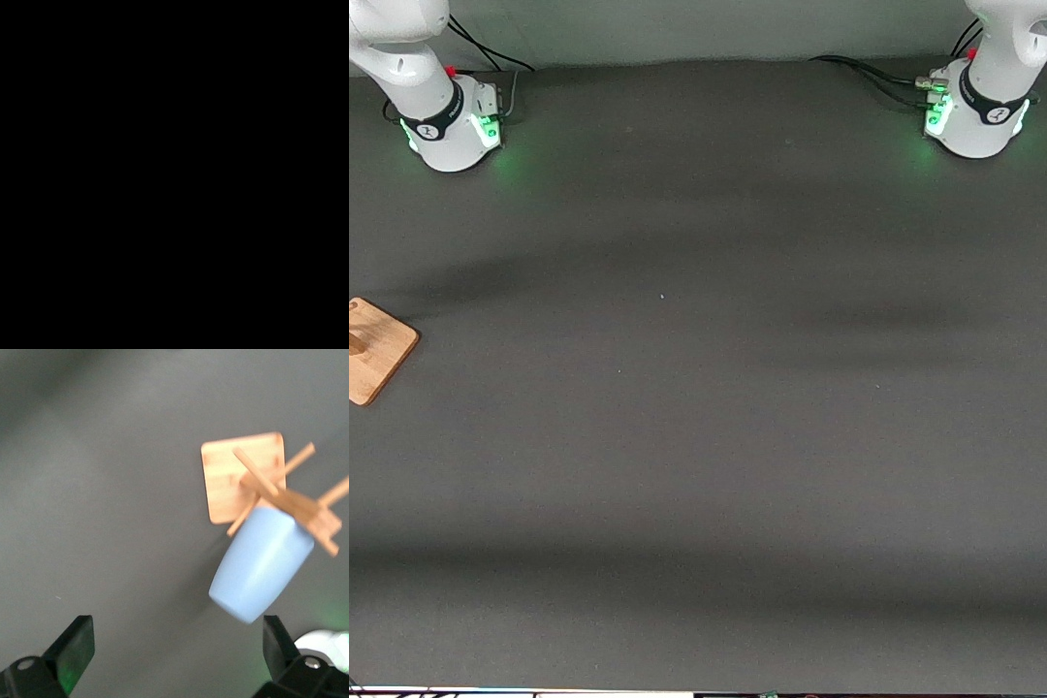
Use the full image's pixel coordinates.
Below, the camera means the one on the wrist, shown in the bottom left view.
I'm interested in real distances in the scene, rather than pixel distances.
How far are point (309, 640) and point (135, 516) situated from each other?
491 mm

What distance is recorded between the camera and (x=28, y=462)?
1.904ft

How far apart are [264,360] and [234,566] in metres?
0.431

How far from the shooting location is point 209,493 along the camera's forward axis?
57.6cm

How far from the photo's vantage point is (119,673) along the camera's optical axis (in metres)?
0.706

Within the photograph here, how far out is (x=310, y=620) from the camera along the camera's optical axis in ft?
2.160

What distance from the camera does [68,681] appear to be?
126 mm

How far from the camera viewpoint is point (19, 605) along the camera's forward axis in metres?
0.663

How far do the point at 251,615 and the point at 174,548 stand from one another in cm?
35.4

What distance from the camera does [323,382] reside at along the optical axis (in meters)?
0.526

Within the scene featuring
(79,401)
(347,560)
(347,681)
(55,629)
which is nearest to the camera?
(347,681)

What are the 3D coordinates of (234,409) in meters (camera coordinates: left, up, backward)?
(-0.114, 0.218, -0.543)

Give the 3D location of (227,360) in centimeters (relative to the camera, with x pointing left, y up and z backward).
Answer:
(-9.8, 29.9, -52.2)

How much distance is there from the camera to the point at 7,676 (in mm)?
103

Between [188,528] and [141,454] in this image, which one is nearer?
[141,454]

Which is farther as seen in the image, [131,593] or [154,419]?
[131,593]

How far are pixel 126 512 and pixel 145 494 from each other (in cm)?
5.4
